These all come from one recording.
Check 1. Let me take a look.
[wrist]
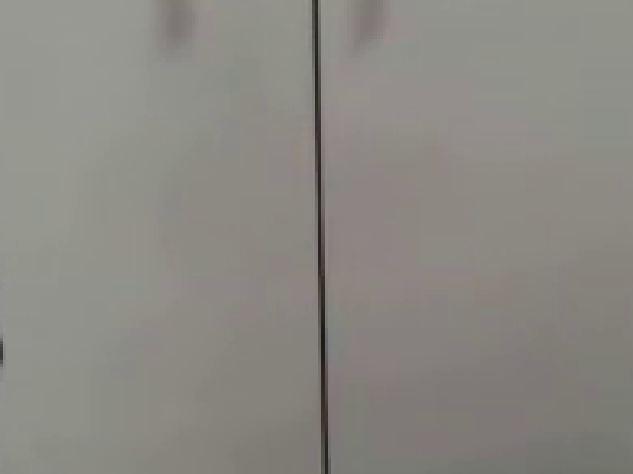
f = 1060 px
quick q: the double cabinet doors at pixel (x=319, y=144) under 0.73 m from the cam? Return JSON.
{"value": true}
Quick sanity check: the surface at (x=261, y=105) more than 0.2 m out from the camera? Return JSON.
{"value": true}
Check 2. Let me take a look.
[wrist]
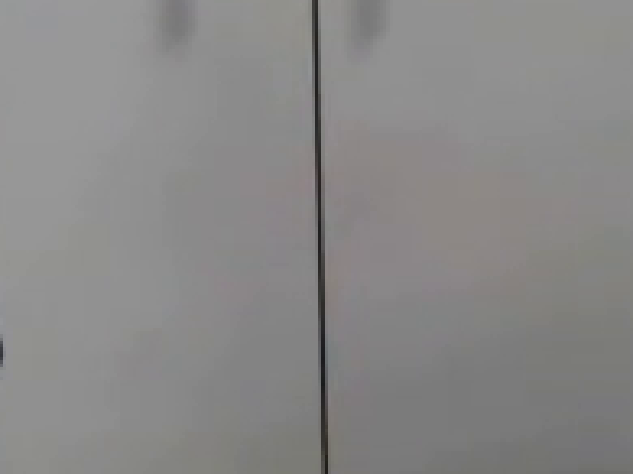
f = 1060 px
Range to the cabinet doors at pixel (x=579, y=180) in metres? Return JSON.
{"value_m": 0.478}
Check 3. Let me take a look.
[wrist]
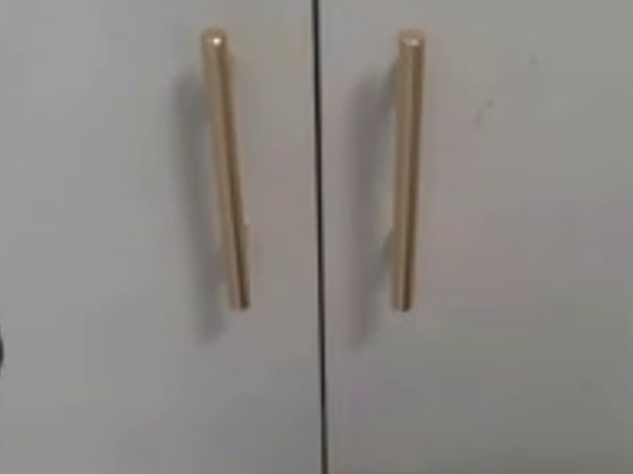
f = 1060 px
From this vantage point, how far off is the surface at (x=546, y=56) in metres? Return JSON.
{"value_m": 0.437}
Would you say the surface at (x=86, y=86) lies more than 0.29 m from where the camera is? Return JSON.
{"value": true}
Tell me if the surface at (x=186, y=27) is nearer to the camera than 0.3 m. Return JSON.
{"value": false}
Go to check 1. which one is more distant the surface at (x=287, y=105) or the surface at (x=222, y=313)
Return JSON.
{"value": "surface at (x=222, y=313)"}
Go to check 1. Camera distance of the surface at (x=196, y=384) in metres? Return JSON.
{"value_m": 0.553}
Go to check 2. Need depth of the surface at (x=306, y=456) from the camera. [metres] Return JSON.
{"value_m": 0.591}
